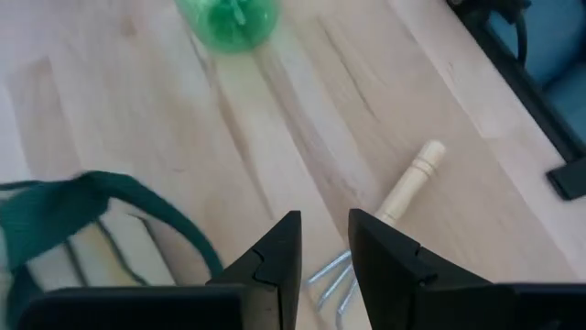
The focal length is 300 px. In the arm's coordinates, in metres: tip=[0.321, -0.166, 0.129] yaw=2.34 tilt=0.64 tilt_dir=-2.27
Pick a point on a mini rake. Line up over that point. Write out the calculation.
Mini rake: pixel (404, 192)
Spot straight below the gripper: (321, 238)
Error right in the image ≈ 0.064 m
Error up in the image ≈ 0.035 m
Image right, in the arm's axes = (cos(yaw), sin(yaw)) = (cos(2.34), sin(2.34)) = (-0.696, 0.718)
Image up, in the arm's axes = (-sin(yaw), cos(yaw)) = (-0.718, -0.696)
Move = error right × image right + error up × image up = 0.064 × (-0.696, 0.718) + 0.035 × (-0.718, -0.696) = (-0.070, 0.022) m
Goal = tip + move = (0.321, -0.166) + (-0.070, 0.022) = (0.251, -0.144) m
Distance to move = √((-0.070)² + 0.022²) = 0.073 m
Lined up before moving (within 0.02 m)? 0.073 ≥ 0.02, so no
